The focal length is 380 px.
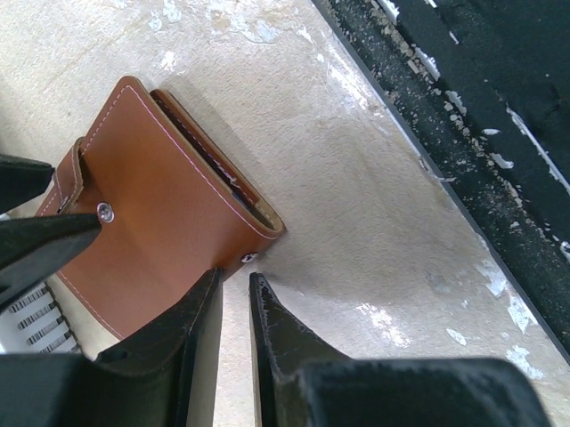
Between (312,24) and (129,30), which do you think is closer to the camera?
(312,24)

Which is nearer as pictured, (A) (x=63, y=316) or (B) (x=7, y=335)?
(B) (x=7, y=335)

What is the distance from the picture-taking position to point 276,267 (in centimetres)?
15.1

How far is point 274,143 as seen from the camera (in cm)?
13.6

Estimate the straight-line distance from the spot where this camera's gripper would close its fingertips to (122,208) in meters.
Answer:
0.053

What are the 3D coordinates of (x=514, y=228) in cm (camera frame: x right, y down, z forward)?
(7.7, 0.5, 13.5)

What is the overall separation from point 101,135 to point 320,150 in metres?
0.083

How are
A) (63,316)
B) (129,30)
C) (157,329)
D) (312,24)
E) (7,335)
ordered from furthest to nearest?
1. (63,316)
2. (7,335)
3. (129,30)
4. (312,24)
5. (157,329)

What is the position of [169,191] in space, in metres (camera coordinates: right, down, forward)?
(-0.043, -0.008, 0.139)

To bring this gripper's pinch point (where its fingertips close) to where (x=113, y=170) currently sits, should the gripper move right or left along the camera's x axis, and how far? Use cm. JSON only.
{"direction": "left", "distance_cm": 4.7}

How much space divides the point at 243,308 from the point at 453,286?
0.083m

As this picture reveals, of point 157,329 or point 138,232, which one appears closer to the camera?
point 157,329

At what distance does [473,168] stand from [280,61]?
74 millimetres

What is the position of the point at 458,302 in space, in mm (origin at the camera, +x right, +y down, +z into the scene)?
(57, 30, 131)

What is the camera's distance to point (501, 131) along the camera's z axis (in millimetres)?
108

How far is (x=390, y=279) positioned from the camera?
0.137 meters

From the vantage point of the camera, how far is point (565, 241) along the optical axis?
0.366 ft

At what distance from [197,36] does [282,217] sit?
7.1cm

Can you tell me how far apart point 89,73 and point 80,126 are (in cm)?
2.5

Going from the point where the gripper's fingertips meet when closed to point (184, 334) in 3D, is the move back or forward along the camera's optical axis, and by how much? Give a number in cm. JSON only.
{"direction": "back", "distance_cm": 6.3}

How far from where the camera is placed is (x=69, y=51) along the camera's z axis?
153 millimetres

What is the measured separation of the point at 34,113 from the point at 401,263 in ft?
0.574

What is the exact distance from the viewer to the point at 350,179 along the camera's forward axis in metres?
0.131

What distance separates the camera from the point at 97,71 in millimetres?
152

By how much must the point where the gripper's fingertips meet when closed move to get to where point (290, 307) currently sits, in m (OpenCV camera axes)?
(0.022, 0.012, 0.008)

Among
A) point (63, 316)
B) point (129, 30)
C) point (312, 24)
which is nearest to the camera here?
point (312, 24)

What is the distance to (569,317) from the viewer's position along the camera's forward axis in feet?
0.452
